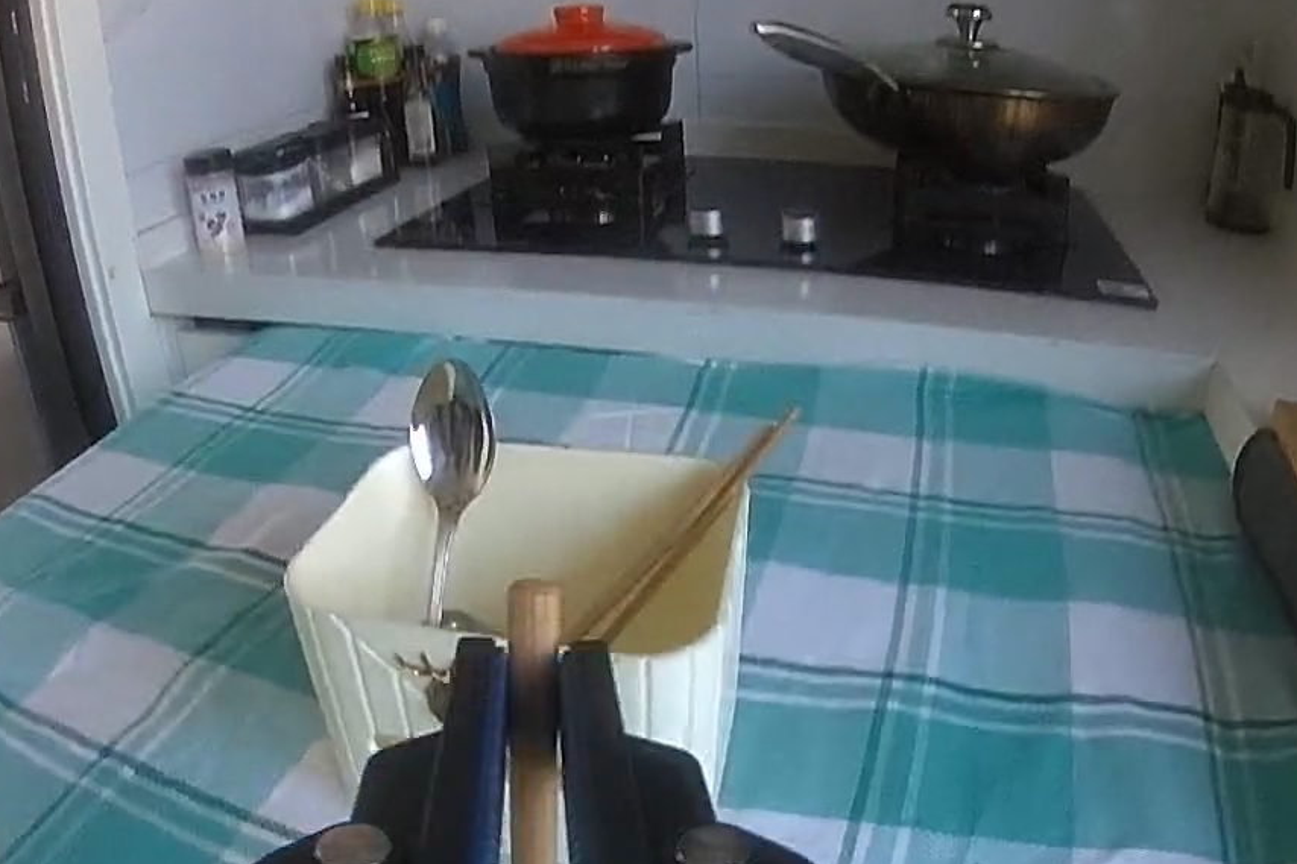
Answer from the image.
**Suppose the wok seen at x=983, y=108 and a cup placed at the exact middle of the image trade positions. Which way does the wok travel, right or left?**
Left.

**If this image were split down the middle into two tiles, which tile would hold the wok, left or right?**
Right.

